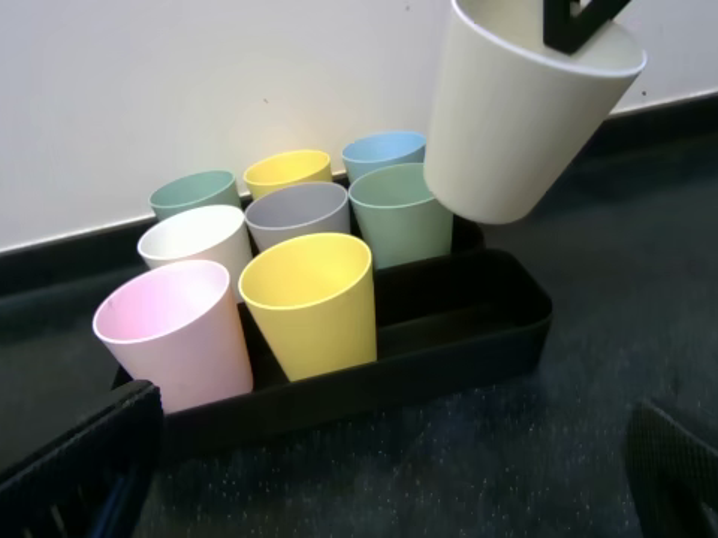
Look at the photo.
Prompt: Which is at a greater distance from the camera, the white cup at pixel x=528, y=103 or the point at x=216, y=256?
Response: The point at x=216, y=256 is the more distant one.

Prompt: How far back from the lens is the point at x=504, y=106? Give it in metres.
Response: I'd estimate 0.190 m.

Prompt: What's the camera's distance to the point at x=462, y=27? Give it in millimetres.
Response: I'd say 184 mm.

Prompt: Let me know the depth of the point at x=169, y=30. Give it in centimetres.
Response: I'd say 41.0 cm.

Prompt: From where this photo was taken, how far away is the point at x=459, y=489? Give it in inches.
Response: Looks like 9.4 in.

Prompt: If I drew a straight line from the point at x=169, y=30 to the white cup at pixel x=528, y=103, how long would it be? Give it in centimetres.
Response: I'd say 34.7 cm.

